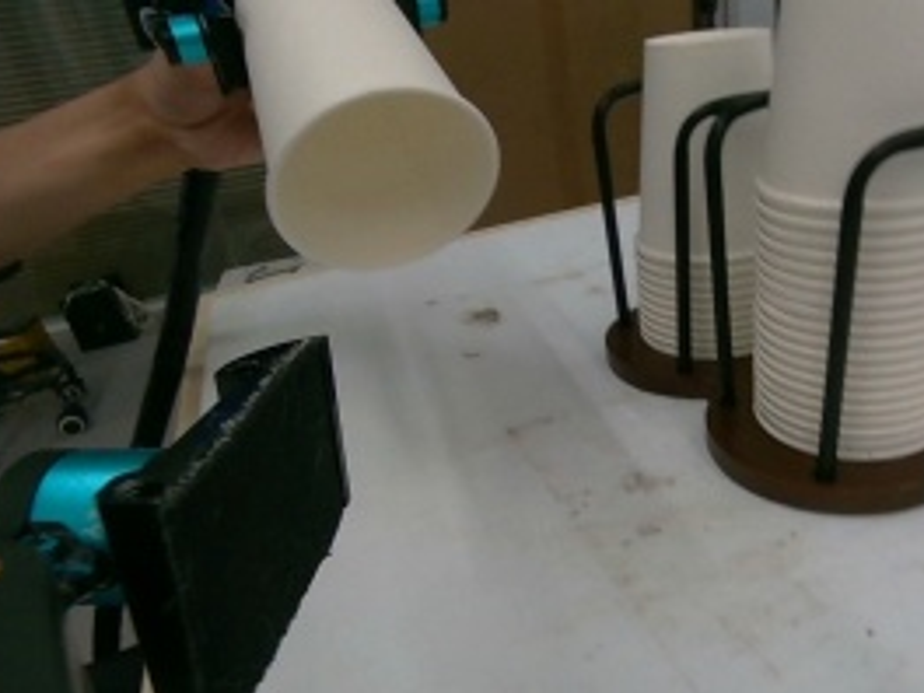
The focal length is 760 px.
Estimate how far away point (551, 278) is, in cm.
52.4
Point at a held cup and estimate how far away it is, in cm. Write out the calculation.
Pixel: (358, 120)
Opposite edges: (263, 141), (474, 107)
Span in pixels = √((474 - 263)² + (141 - 107)²) = 214 px
Real span ≈ 5.8 cm
Depth = focal length · real span / span in pixels = 760 · 5.8 / 214 = 20.6 cm
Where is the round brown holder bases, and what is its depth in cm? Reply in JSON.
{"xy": [792, 463], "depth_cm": 28.3}
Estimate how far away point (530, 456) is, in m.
0.329
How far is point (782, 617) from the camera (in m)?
0.233
